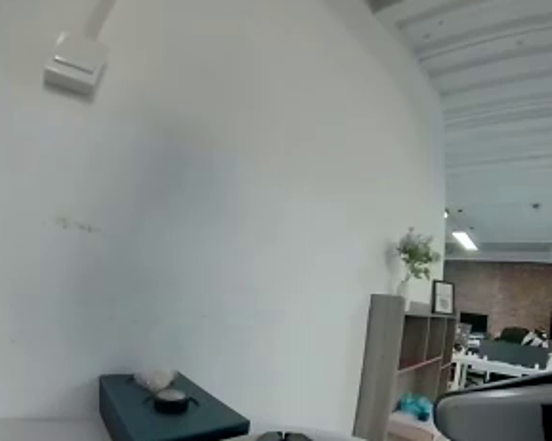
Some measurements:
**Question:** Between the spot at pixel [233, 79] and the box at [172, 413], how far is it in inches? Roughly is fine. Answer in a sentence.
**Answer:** Taking depth into account, the box at [172, 413] and the spot at pixel [233, 79] are 26 inches apart.

